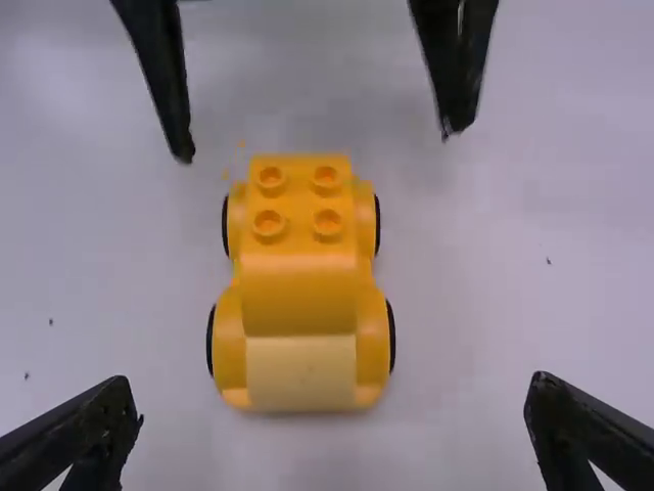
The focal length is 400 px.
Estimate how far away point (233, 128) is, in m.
0.216
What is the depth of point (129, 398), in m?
0.094
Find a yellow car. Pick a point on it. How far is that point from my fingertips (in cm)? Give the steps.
Where the fingertips would meet: pixel (331, 397), depth ≈ 9.5 cm
Yellow car: pixel (298, 287), depth ≈ 10.9 cm
Forward = object depth - fingertip depth = 10.9 - 9.5 = 1.4 cm
Right of the fingertips ≈ -0.9 cm
Down from the fingertips ≈ -2.5 cm
Straight-line distance = √(forward² + right² + down²) = √(1.4² + (-0.9)² + (-2.5)²) = 3.0 cm
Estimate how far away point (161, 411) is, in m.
0.141
